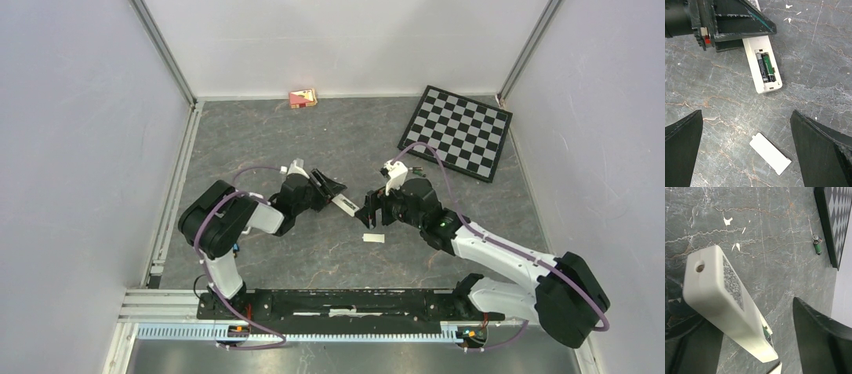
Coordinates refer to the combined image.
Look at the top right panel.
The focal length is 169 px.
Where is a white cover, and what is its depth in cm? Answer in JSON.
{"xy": [770, 153], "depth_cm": 24.5}
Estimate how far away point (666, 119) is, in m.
0.321
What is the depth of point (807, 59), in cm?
25.1
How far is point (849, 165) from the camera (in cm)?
6.3
